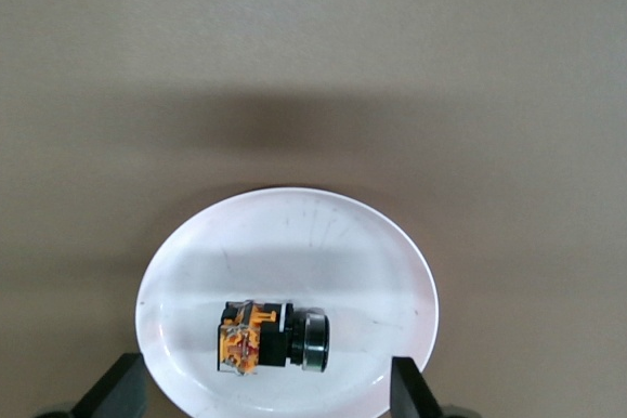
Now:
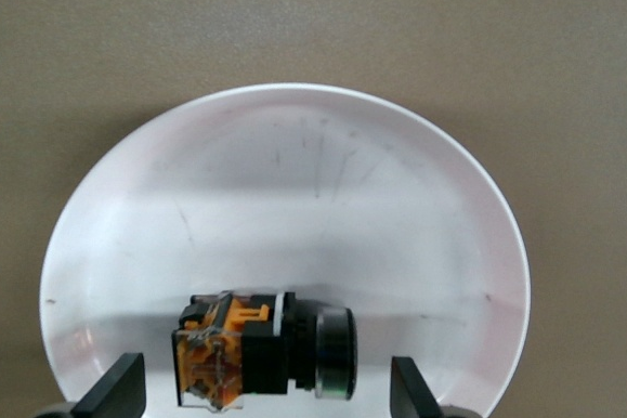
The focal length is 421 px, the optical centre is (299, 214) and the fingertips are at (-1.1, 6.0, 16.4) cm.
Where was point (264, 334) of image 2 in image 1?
[274, 330]
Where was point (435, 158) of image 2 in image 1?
[386, 228]
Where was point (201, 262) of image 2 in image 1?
[234, 281]
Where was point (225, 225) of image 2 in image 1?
[251, 260]
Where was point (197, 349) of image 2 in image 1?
[232, 337]
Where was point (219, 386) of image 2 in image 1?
[243, 359]
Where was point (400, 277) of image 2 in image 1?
[359, 296]
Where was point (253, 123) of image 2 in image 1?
[273, 201]
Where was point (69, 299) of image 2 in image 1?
[151, 301]
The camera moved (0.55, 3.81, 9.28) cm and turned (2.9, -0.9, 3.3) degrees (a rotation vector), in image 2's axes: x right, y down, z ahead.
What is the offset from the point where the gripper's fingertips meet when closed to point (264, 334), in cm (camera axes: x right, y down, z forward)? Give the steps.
Match in image 1: (274, 330)
Lens distortion: small
Without the rotation = (274, 330) rotated by (-2.9, 0.9, -3.3) degrees = (288, 354)
Disparity in x = 288 - 264 = 24 px
Pixels from centre = 288 - 299 = -11 px
Depth = (focal length * move right - pixels from centre * move ahead) / disparity = (421 * 0.55 - (-11) * 9.28) / 24 = (231.55 - (-102.08)) / 24 = 333.63 / 24 = 13.9 cm
Right of the camera = (x - centre x) * depth / focal length = (264 - 299) * 13.9 / 421 = -1.2 cm
Down from the camera = (y - centre y) * depth / focal length = (334 - 214) * 13.9 / 421 = 4.0 cm
From the fingertips = (right, down, depth) - fingertips = (-1.2, 4.0, 13.9) - (-1.1, 6.0, 16.4) = (-0.1, -2.0, -2.5) cm
If I closed now, would that point be between the fingertips? no
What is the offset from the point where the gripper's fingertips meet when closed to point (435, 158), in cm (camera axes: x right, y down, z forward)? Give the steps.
Match in image 1: (386, 228)
Lens distortion: small
Without the rotation = (386, 228) rotated by (-2.9, 0.9, -3.3) degrees = (394, 244)
Disparity in y = 244 - 158 = 86 px
Pixels from centre = 244 - 214 = 30 px
Depth = (focal length * move down - pixels from centre * move ahead) / disparity = (421 * 3.81 - 30 * 9.28) / 86 = (1604.01 - 278.4) / 86 = 1325.61 / 86 = 15.4 cm
Right of the camera = (x - centre x) * depth / focal length = (435 - 299) * 15.4 / 421 = 5.0 cm
Down from the camera = (y - centre y) * depth / focal length = (158 - 214) * 15.4 / 421 = -2.0 cm
From the fingertips = (right, down, depth) - fingertips = (5.0, -2.0, 15.4) - (-1.1, 6.0, 16.4) = (6.1, -8.0, -1.0) cm
If I closed now, would that point be between the fingertips? no
